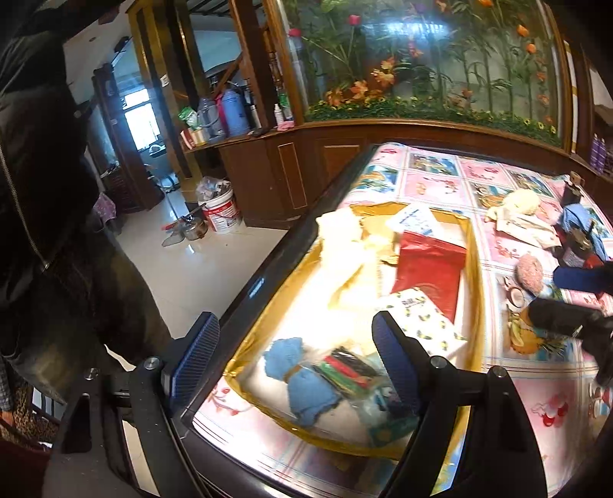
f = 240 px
Depth-wise, of the point at [270, 152] and the lemon-print tissue pack @ [425, 322], the nearer is the lemon-print tissue pack @ [425, 322].
In this image, the depth of the planted tank @ [422, 77] is roughly 0.865 metres.
The z-distance from the camera to the bucket @ [222, 211] is 1.750 metres.
Measured from the camera, the farther of the gold tray @ [475, 276] and the point at [160, 325] is the point at [160, 325].
The range from the camera to the point at [235, 63] is 1.343 metres.
Between the planted tank @ [422, 77] and the lemon-print tissue pack @ [425, 322], the distance is 1.344 metres.
Between the point at [459, 211] and the point at [123, 113], the one more in the foreground is the point at [459, 211].
As far as I can tell, the point at [286, 305] is 0.231 metres from the camera.
